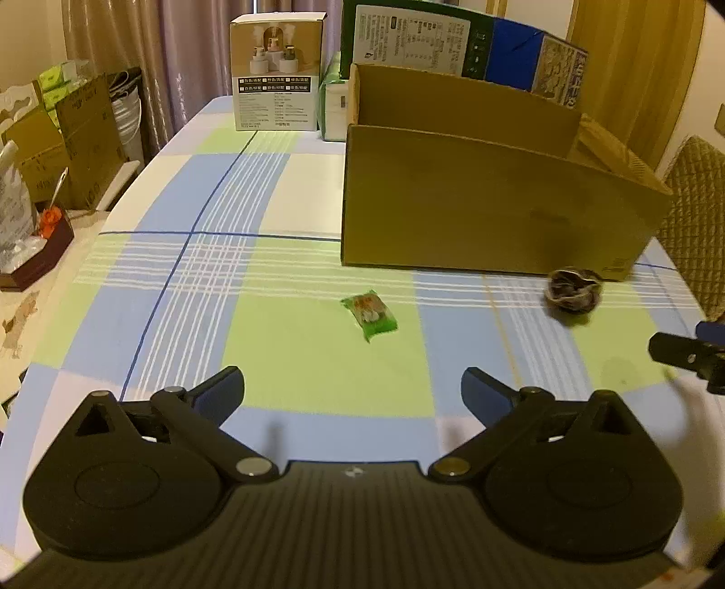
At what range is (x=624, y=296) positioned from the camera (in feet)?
0.98

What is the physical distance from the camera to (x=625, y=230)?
0.830 feet

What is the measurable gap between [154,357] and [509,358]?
0.27m

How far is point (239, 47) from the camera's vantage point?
37.1 cm

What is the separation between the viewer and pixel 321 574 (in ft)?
0.12

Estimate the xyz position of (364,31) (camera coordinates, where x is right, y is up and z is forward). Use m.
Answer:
(0.013, 0.329, 0.344)

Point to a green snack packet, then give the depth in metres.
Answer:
(369,315), 0.247 metres

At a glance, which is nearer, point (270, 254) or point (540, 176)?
point (540, 176)

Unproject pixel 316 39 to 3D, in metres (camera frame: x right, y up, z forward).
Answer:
(-0.052, 0.341, 0.373)

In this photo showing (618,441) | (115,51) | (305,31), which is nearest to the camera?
(618,441)

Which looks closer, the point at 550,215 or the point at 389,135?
the point at 389,135

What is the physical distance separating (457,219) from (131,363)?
278 millimetres

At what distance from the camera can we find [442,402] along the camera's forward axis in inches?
8.49

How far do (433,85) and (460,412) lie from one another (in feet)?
1.19

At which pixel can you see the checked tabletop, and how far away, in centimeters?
(290, 358), 23.2 centimeters

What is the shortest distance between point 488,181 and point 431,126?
0.704ft

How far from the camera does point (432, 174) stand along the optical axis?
22.5 centimetres

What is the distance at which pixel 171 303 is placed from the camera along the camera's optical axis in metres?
0.26

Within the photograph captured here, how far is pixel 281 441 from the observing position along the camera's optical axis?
191 millimetres
